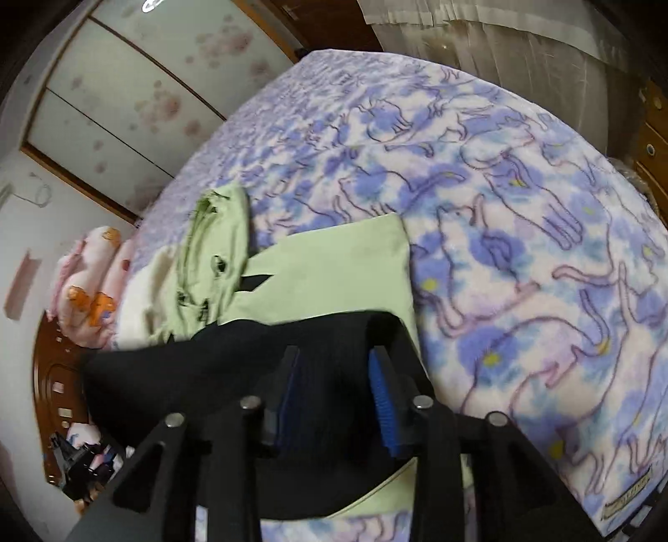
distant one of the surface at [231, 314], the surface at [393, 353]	the surface at [231, 314]
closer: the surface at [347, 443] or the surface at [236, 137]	the surface at [347, 443]
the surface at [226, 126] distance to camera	1037 millimetres
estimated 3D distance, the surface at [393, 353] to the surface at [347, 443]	70 millimetres
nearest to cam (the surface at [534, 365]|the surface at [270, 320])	the surface at [534, 365]
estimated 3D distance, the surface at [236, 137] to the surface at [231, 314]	789 millimetres
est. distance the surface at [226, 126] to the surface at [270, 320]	1238 millimetres
